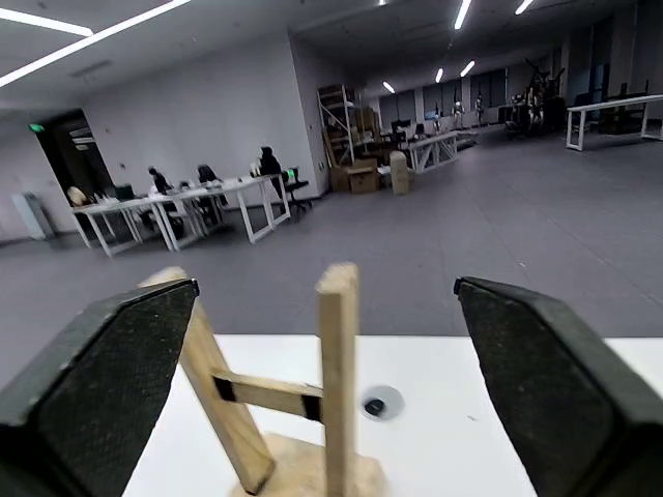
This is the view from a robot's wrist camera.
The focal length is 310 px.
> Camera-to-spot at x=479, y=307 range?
From the viewpoint of this photo, the spot at x=479, y=307 is 0.085 m away.
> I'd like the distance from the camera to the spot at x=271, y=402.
From the look of it, the spot at x=271, y=402 is 0.216 m from the camera.
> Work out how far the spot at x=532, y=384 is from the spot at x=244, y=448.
The distance of the spot at x=532, y=384 from the spot at x=244, y=448 is about 0.284 m.
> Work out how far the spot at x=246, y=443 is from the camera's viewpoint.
Along the camera's viewing axis, the spot at x=246, y=443 is 0.284 m out.
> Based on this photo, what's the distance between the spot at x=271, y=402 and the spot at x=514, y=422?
The spot at x=271, y=402 and the spot at x=514, y=422 are 0.176 m apart.
